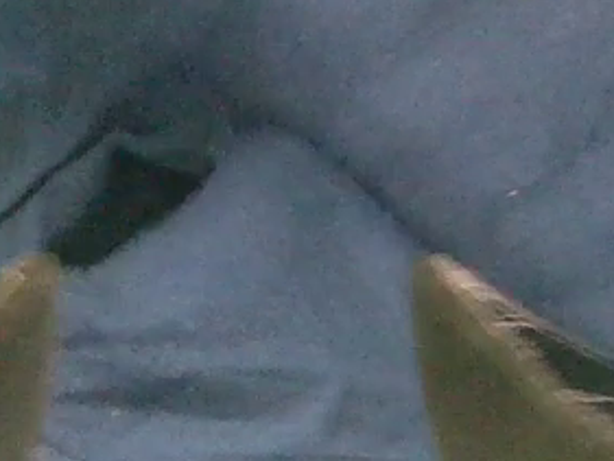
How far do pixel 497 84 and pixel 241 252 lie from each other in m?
0.068

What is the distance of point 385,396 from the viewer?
209 mm

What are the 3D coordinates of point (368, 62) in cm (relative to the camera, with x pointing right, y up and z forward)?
(1.3, 3.7, 18.2)

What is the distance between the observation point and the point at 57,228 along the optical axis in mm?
184

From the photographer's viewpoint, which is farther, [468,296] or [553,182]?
[553,182]

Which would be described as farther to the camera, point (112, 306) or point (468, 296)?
point (112, 306)

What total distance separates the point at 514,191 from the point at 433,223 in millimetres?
20

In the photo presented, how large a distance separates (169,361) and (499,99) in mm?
96

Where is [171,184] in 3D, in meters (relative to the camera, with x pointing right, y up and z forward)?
(-0.030, 0.010, 0.183)

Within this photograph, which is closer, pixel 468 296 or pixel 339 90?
pixel 468 296

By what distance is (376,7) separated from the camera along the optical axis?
0.178 metres

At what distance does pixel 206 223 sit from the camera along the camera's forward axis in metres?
0.187

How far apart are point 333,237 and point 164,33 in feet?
0.191

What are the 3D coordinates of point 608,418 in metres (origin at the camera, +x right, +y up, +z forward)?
(0.028, -0.017, 0.083)

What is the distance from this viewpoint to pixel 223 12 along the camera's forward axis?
174mm

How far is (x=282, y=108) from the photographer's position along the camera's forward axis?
7.12 inches

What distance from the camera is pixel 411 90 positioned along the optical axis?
0.186 metres

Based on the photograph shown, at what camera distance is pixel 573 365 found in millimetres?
99

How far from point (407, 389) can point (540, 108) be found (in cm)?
7.3

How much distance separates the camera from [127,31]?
173mm
